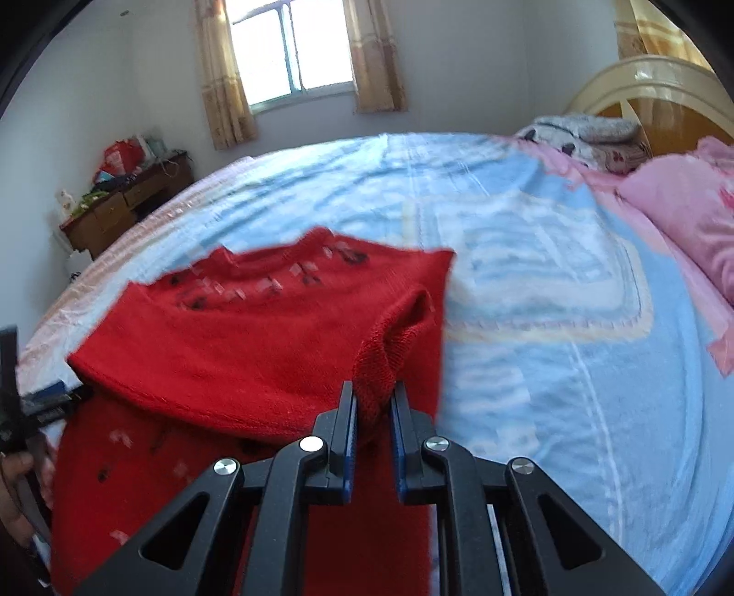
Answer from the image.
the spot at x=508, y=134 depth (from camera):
58.8 inches
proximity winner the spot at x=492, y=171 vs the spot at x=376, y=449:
The spot at x=376, y=449
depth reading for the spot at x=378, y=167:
22.0 inches
